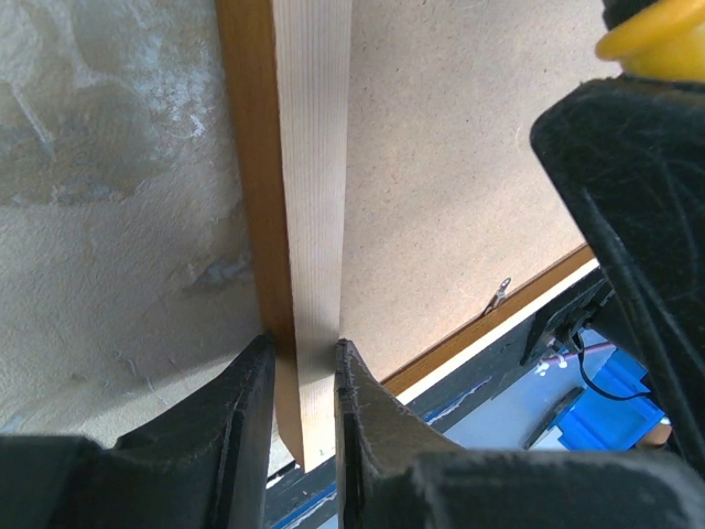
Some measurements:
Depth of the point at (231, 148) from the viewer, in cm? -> ~10.1 cm.
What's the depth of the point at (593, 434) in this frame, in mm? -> ~857 mm.
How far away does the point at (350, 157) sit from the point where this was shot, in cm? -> ~11.9 cm.
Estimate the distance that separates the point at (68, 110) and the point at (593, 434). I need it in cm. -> ~97.3 cm.
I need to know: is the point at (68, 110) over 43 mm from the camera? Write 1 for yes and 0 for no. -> 1
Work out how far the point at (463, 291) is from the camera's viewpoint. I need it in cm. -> ~21.6 cm.
